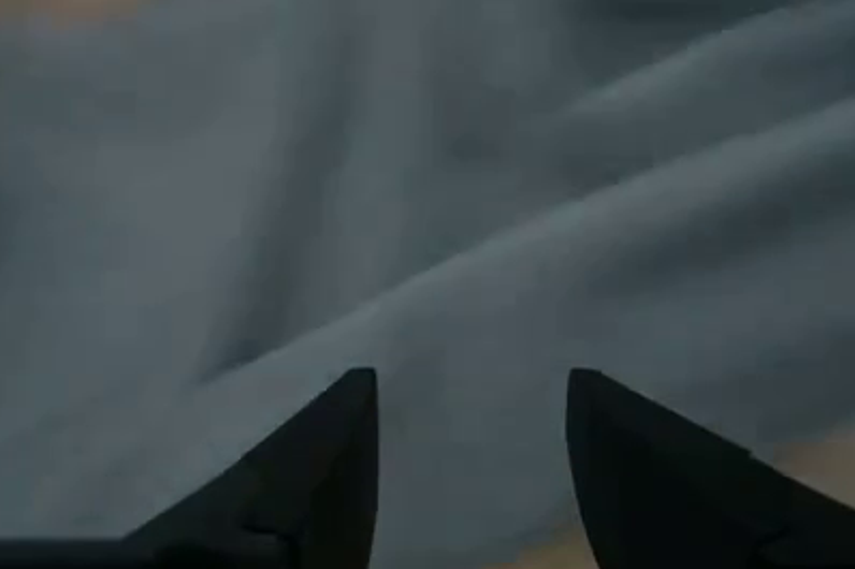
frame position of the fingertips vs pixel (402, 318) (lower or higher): lower
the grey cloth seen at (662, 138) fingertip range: 84 millimetres
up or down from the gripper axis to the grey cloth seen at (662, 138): up
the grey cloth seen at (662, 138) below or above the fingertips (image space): above
